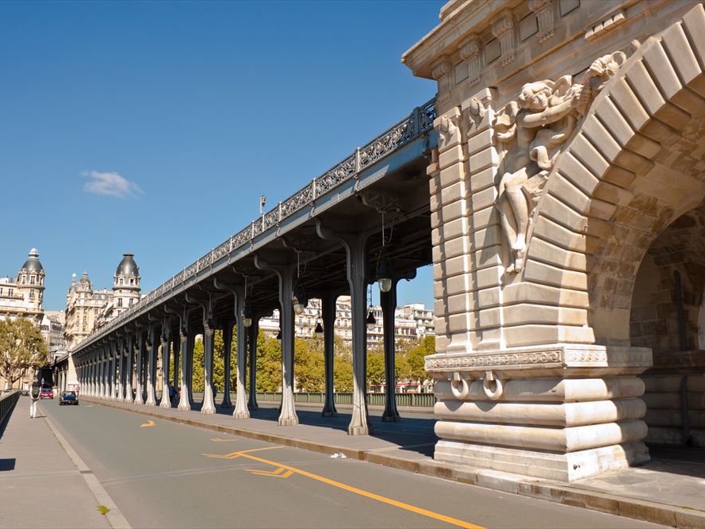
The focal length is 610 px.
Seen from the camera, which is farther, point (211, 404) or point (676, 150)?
point (211, 404)

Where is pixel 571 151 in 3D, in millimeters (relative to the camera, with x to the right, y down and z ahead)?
(3607, -1869, 10133)

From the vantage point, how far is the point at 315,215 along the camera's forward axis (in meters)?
19.1

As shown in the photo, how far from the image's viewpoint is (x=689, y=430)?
13580 millimetres

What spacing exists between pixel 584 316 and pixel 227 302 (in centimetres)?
3072

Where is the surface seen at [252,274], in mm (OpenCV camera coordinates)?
(-4564, 434, 27931)

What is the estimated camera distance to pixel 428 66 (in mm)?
13562

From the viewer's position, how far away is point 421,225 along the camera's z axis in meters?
20.2

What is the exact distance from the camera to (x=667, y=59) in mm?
8749

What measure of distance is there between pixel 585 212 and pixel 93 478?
9.98 m

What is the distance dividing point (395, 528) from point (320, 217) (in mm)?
12870

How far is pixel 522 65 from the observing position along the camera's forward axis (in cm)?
1133

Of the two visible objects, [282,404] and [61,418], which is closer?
[282,404]

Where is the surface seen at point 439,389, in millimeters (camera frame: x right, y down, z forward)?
(1755, 2508, 12359)

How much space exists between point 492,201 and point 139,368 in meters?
52.5

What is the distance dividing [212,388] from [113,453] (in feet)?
58.7

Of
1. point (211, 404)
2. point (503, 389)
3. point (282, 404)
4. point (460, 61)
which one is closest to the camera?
point (503, 389)

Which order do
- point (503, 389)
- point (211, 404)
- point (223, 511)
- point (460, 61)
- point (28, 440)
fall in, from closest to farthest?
point (223, 511)
point (503, 389)
point (460, 61)
point (28, 440)
point (211, 404)

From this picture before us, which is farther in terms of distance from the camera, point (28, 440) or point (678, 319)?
point (28, 440)

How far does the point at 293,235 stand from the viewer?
22.1m

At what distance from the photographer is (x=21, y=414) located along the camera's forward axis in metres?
37.8

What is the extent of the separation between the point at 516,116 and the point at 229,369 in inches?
1394

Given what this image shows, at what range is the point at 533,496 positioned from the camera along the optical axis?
30.5 feet
